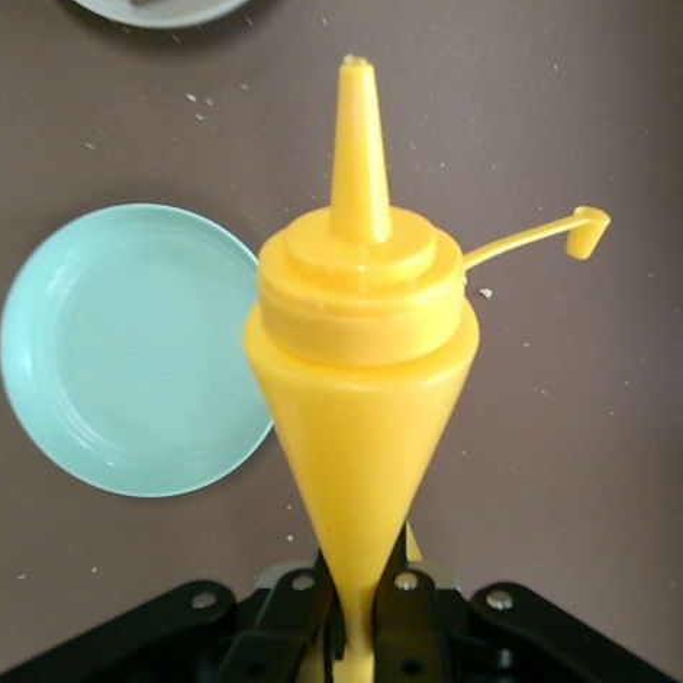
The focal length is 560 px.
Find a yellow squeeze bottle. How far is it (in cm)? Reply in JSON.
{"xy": [361, 338], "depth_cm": 8.6}
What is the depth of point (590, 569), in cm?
40.8
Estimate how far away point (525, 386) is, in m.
0.402
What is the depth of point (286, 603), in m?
0.110
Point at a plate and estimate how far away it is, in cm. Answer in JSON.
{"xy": [132, 386], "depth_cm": 39.8}
